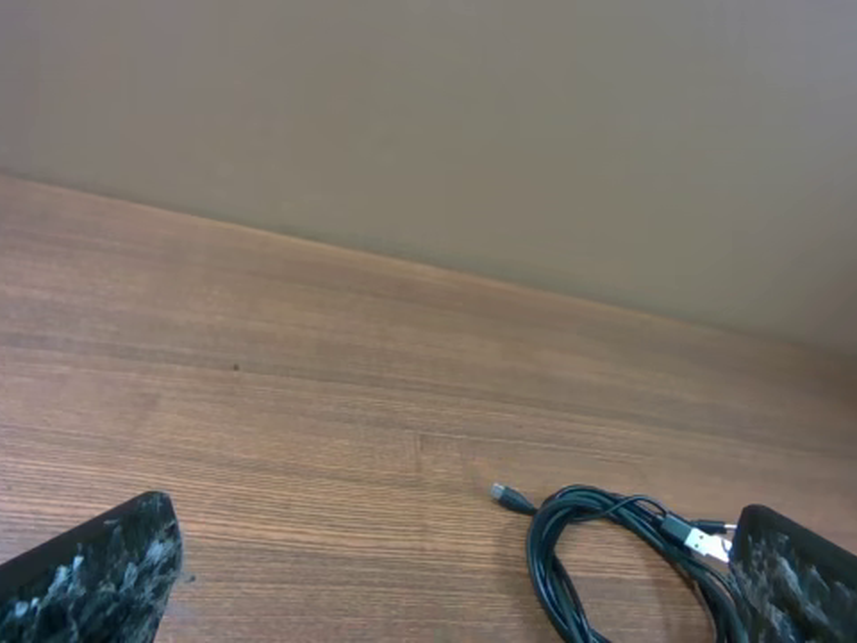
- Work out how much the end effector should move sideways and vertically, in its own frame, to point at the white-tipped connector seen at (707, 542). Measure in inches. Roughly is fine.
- 6in right / 8in down
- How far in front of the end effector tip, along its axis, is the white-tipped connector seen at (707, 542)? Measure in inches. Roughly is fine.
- 8in
